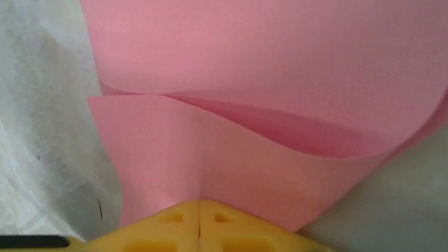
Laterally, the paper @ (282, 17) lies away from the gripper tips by 0.014 m right.
